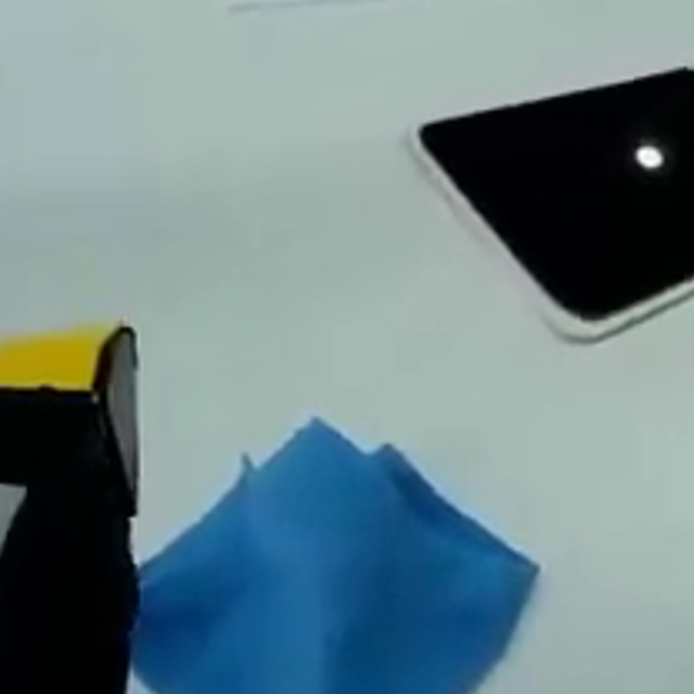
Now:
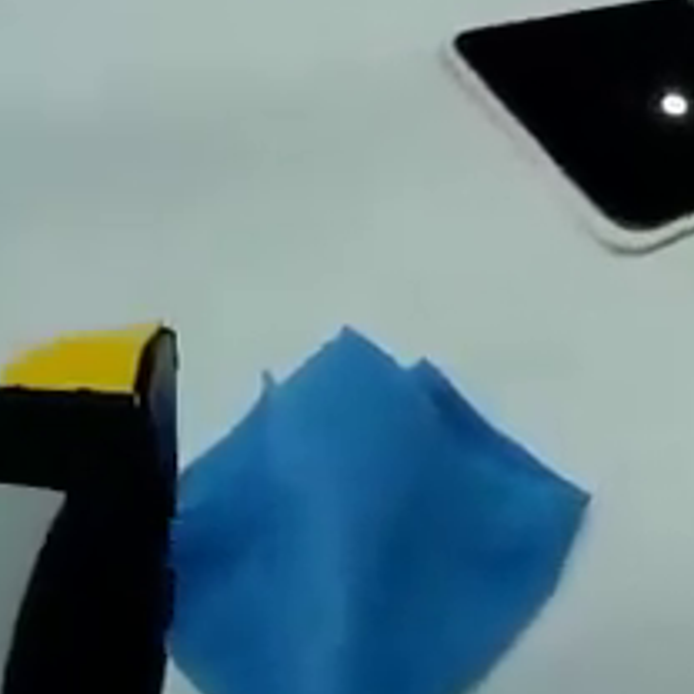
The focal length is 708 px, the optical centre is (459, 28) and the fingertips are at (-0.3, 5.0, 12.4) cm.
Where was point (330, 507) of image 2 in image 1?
[302, 573]
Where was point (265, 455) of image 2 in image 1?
[244, 529]
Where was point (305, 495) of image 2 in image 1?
[280, 563]
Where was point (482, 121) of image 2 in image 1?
[443, 213]
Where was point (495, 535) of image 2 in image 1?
[450, 603]
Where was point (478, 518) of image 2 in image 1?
[435, 588]
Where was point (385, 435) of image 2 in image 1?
[352, 513]
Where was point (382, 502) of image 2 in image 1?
[350, 570]
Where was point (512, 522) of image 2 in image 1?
[465, 591]
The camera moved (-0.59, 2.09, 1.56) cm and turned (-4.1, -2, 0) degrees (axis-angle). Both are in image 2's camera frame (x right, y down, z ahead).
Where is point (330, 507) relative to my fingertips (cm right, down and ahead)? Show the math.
Same point in image 1: (302, 573)
Lens distortion: too large to triangulate
Depth ~ 13.8 cm
Right of the camera ~ -3.1 cm
Down from the camera ~ 11.4 cm
Offset = (right, down, depth) - fingertips = (-3.1, 11.4, 13.8) - (-0.3, 5.0, 12.4) = (-2.8, 6.4, 1.4) cm
Would the fingertips close on that exact spot? no
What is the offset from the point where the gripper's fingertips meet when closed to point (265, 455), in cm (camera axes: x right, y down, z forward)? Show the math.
Same point in image 1: (244, 529)
Lens distortion: too large to triangulate
Depth ~ 15.0 cm
Right of the camera ~ -4.9 cm
Down from the camera ~ 10.8 cm
Offset = (right, down, depth) - fingertips = (-4.9, 10.8, 15.0) - (-0.3, 5.0, 12.4) = (-4.6, 5.8, 2.6) cm
Would the fingertips close on that exact spot? no
